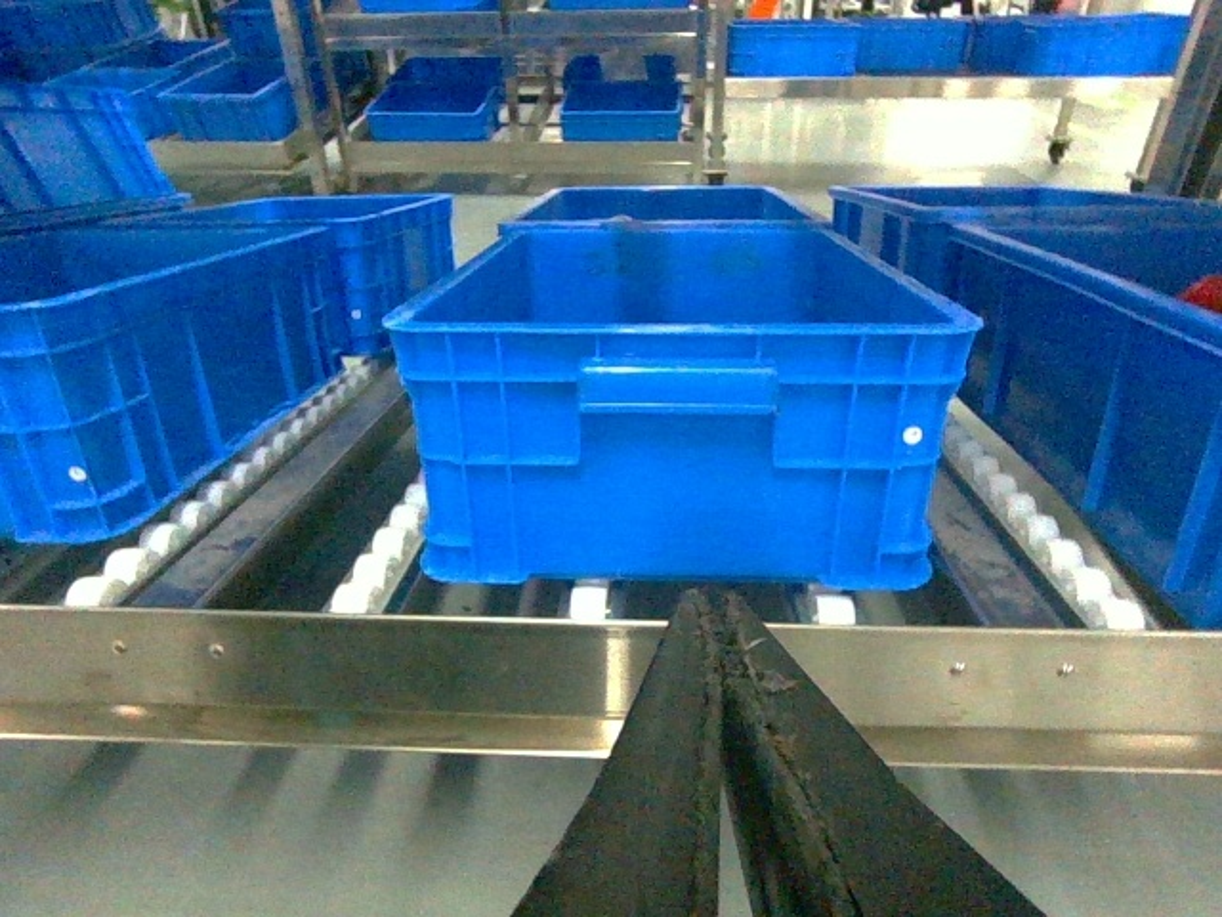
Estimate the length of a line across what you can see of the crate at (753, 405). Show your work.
Real span ≈ 29.0 cm
Endpoints: (414, 400), (946, 408)
Apparent span = sqrt((946 - 414)^2 + (408 - 400)^2) = 532 px
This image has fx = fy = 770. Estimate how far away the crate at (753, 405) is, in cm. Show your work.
Distance from the camera = focal length * real span / apparent span = 770 * 29.0 / 532 = 42.0 cm
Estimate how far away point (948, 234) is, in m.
0.79
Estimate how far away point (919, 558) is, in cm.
45.5
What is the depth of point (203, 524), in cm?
57.7
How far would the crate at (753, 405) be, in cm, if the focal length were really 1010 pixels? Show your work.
Distance from the camera = focal length * real span / apparent span = 1010 * 29.0 / 532 = 55.1 cm
